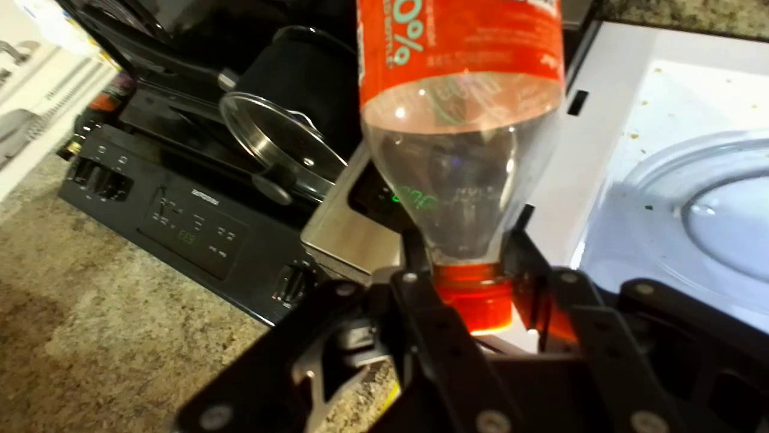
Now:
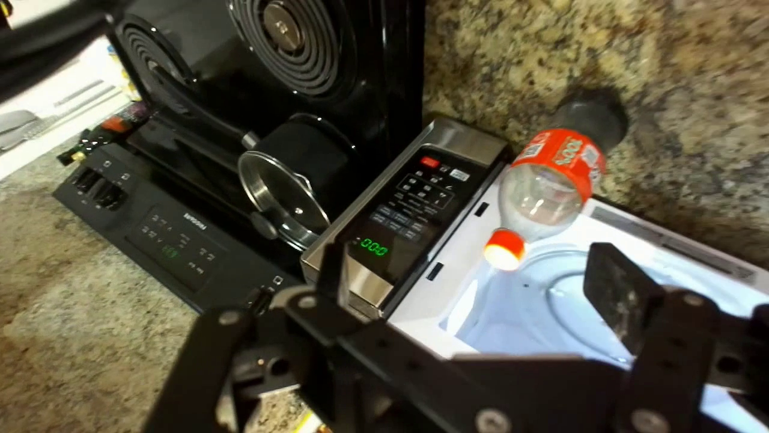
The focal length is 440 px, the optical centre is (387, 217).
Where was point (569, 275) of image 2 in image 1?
[725, 183]
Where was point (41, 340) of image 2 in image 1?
[83, 354]
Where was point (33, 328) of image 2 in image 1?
[73, 342]
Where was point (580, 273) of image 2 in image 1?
[744, 176]
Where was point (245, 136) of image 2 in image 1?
[220, 76]
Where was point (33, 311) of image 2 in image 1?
[69, 323]
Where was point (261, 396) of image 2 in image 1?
on the gripper
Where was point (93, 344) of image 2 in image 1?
[134, 352]
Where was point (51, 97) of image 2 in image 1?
[42, 89]
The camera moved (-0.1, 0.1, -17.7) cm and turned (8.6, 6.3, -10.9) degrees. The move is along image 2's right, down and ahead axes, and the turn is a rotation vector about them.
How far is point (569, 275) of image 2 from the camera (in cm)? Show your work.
In image 1: (725, 183)
Lens distortion: small
With the camera's turn undone = (725, 183) rotated by (-8.6, -6.3, 10.9) degrees = (651, 305)
Disparity in x = 651 - 569 = 82 px
Pixels from centre = 651 - 387 = 264 px
Depth = (focal length · move right - pixels from centre · move ahead) / disparity = (440 · (-0.1) - 264 · (-17.7)) / 82 = (-44 - (-4672.8)) / 82 = 4628.8 / 82 = 56.4 cm
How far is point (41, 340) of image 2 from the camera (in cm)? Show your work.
In image 1: (83, 354)
Lens distortion: small
With the camera's turn undone = (83, 354) rotated by (-8.6, -6.3, 10.9) degrees = (-45, 371)
Disparity in x = -45 - 41 = -86 px
Pixels from centre = -45 - 387 = -432 px
Depth = (focal length · move right - pixels from centre · move ahead) / disparity = (440 · (-0.1) - (-432) · (-17.7)) / (-86) = (-44 - 7646.4) / (-86) = -7690.4 / (-86) = 89.4 cm
